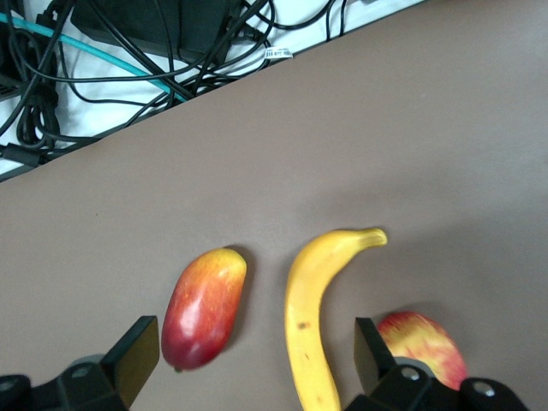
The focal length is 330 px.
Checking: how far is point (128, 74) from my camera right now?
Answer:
15.4 inches
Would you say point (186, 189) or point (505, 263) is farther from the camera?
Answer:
Point (186, 189)
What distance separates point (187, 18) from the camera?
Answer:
14.4 inches
